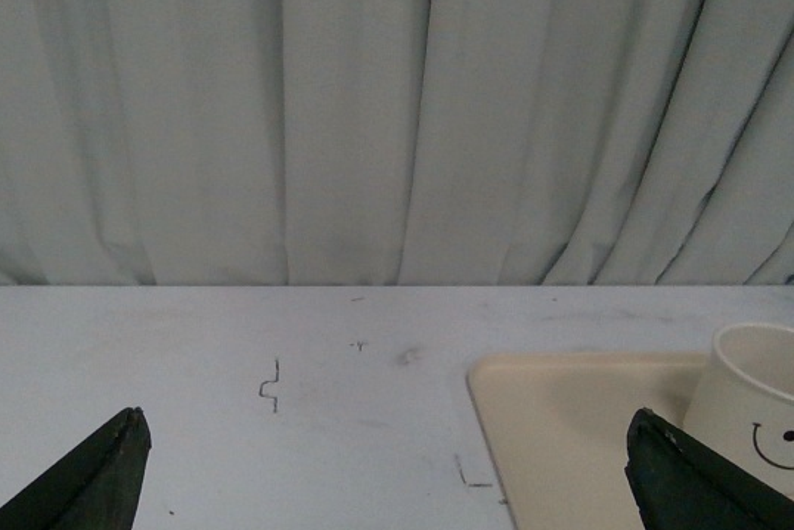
**Question:** Quick one: fingertip distance to the mug at pixel <751, 390>?
(A) 361 mm (B) 568 mm (C) 894 mm
**Answer:** (A) 361 mm

